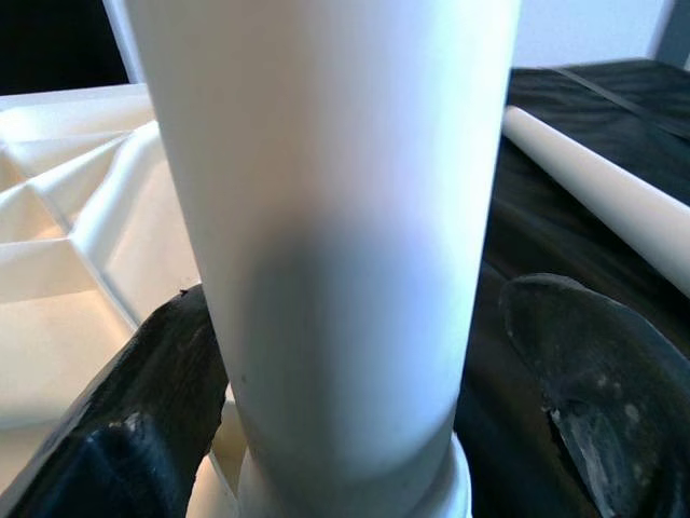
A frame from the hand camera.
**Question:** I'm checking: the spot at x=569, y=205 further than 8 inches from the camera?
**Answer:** Yes

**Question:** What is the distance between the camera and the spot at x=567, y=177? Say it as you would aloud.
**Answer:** Thirteen inches

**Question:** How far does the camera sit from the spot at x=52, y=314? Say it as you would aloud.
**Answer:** Eight inches

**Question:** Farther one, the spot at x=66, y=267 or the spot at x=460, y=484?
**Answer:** The spot at x=66, y=267

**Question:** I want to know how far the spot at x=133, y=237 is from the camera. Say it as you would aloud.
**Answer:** Ten inches

